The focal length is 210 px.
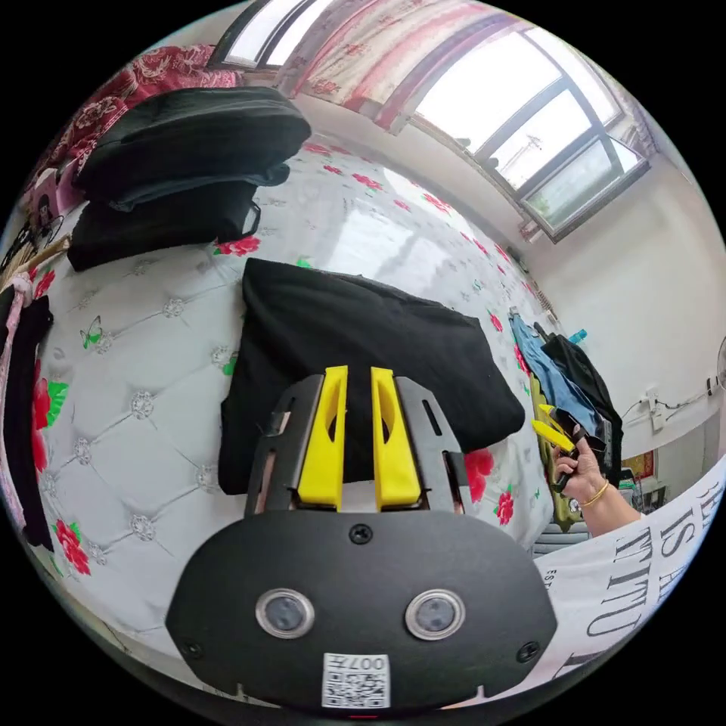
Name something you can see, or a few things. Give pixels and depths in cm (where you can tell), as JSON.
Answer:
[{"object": "black long-sleeve shirt", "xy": [355, 347], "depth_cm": 29.2}, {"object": "white flowered mattress", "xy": [135, 393]}]

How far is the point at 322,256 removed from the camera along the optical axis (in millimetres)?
381

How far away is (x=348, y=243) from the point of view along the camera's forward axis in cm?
43.6

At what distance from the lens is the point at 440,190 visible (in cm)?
118.1

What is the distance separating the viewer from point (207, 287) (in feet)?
0.823

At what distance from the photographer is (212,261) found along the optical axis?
0.880 feet

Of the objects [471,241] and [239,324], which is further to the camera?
[471,241]

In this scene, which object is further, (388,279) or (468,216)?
(468,216)

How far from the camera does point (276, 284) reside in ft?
0.895

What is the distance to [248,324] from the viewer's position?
25.3 cm

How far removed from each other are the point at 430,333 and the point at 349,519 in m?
0.406

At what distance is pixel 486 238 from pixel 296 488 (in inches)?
72.64

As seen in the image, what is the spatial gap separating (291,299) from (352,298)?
0.097m

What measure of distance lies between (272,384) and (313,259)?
267 mm

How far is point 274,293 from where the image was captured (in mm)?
268

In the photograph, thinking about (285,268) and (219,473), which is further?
(285,268)

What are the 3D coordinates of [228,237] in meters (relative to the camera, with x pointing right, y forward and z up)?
(-0.221, 0.258, 0.210)

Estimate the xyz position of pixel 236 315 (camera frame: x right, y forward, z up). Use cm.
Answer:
(-18.3, 26.0, 7.5)
